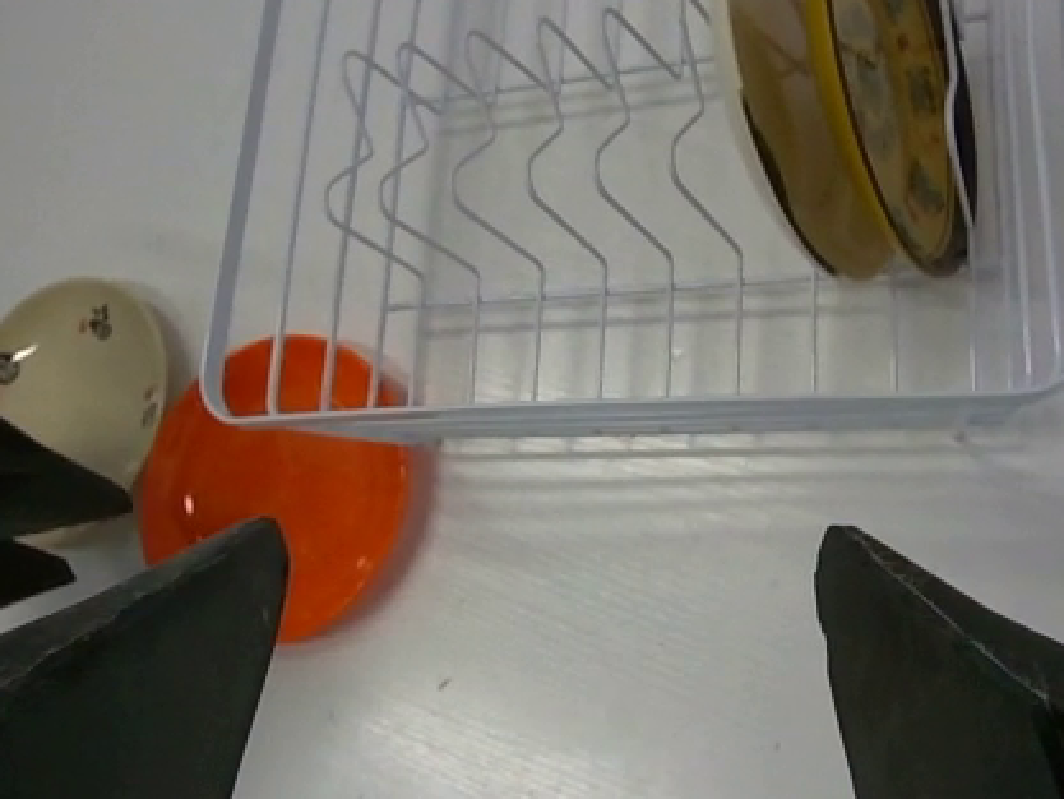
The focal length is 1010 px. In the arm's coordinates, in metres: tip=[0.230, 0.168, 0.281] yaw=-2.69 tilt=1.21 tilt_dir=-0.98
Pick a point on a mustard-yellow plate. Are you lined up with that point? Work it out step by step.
Mustard-yellow plate: at (894, 62)
Spot straight below the gripper: (821, 668)
Error right in the image ≈ 0.053 m
Error up in the image ≈ 0.197 m
Image right, in the arm's axes = (cos(yaw), sin(yaw)) = (cos(-2.69), sin(-2.69)) = (-0.900, -0.436)
Image up, in the arm's axes = (-sin(yaw), cos(yaw)) = (0.436, -0.900)
Move = error right · image right + error up · image up = 0.053 · (-0.900, -0.436) + 0.197 · (0.436, -0.900) = (0.038, -0.200) m
Target = tip + move = (0.230, 0.168) + (0.038, -0.200) = (0.268, -0.032) m
Distance to move = √(0.038² + (-0.200)²) = 0.204 m
Lined up (within 0.02 m)? 0.204 ≥ 0.02, so no
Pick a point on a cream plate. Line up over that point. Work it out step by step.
Cream plate: at (766, 62)
Spot straight below the gripper: (821, 668)
Error right in the image ≈ 0.016 m (measured in the arm's xy plane; from this camera angle, the point appears left of the landing spot)
Error up in the image ≈ 0.176 m
Image right, in the arm's axes = (cos(yaw), sin(yaw)) = (cos(-2.69), sin(-2.69)) = (-0.900, -0.436)
Image up, in the arm's axes = (-sin(yaw), cos(yaw)) = (0.436, -0.900)
Move = error right · image right + error up · image up = 0.016 · (-0.900, -0.436) + 0.176 · (0.436, -0.900) = (0.062, -0.165) m
Target = tip + move = (0.230, 0.168) + (0.062, -0.165) = (0.292, 0.003) m
Distance to move = √(0.062² + (-0.165)²) = 0.176 m
Lined up already (within 0.02 m)? 0.176 ≥ 0.02, so no
